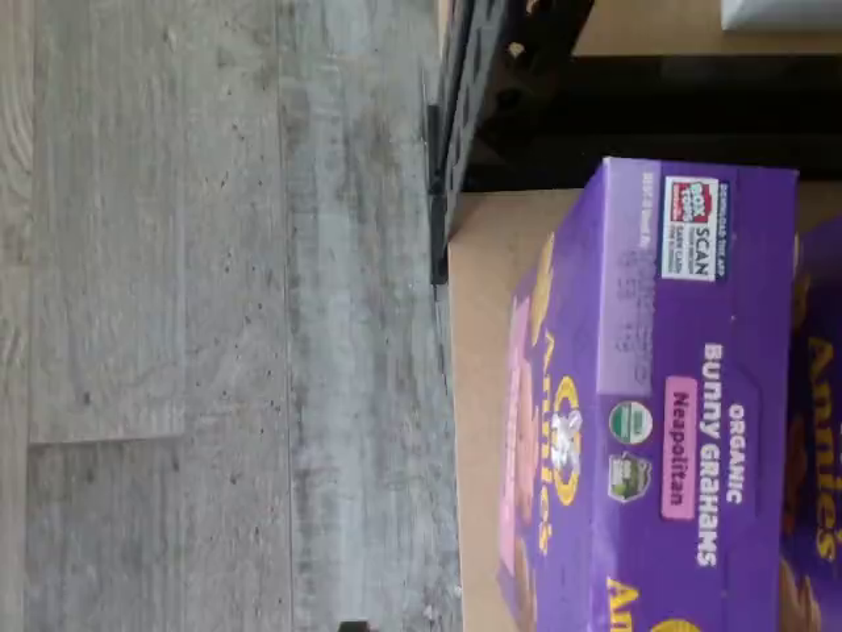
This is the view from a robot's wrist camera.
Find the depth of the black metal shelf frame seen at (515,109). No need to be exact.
about 32 cm
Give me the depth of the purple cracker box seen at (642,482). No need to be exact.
about 18 cm
